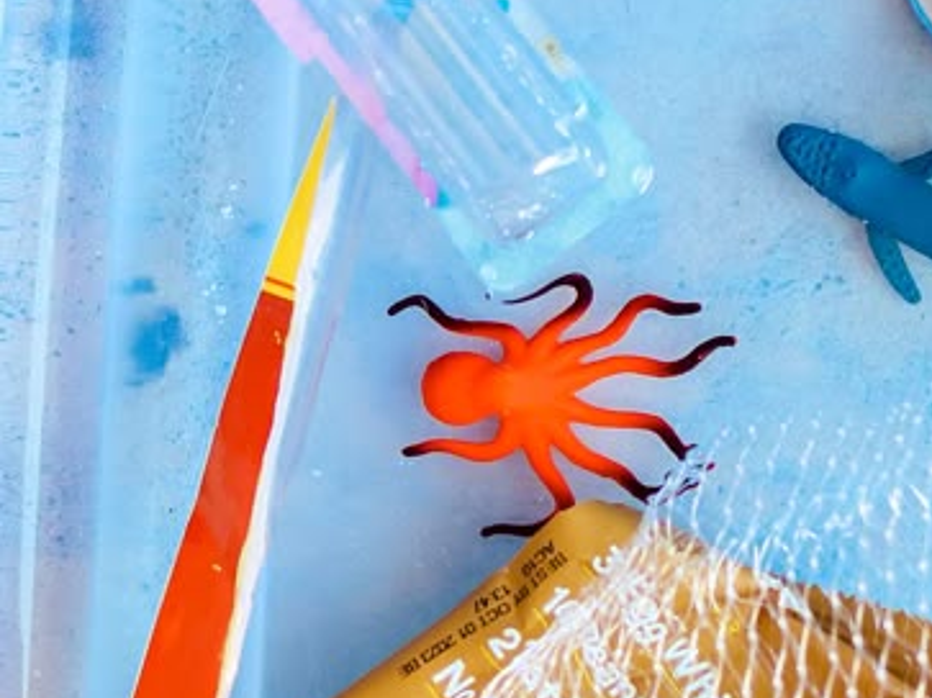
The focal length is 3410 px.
How far does the orange octopus toy at pixel (548, 388) lie from the point of view of this shot?
A) 159.2 cm
B) 66.4 cm
C) 42.9 cm
D) 102.8 cm
B
Let me know the depth of the spot at (6, 547).
A) 67.5 cm
B) 32.6 cm
C) 139.6 cm
A
Tell me how far into the scene the plastic trash piece at pixel (430, 42) sits, measured from the camera.
A) 66.6 cm
B) 46.4 cm
A
Please estimate how far the orange octopus toy at pixel (548, 388) lies from the plastic trash piece at pixel (430, 42).
A) 23.6 cm
B) 7.2 cm
C) 13.0 cm
B
distance from camera to the spot at (673, 532)?
A) 136.5 cm
B) 65.3 cm
C) 285.1 cm
B
What is the true 3D distance from the spot at (784, 460) to the spot at (673, 532)?
2.6 cm
Find the depth of the spot at (784, 460).
A) 66.2 cm
B) 33.0 cm
C) 132.9 cm
D) 266.7 cm
A
what depth is the spot at (75, 578) at
A) 67.5 cm
B) 15.5 cm
C) 32.4 cm
A
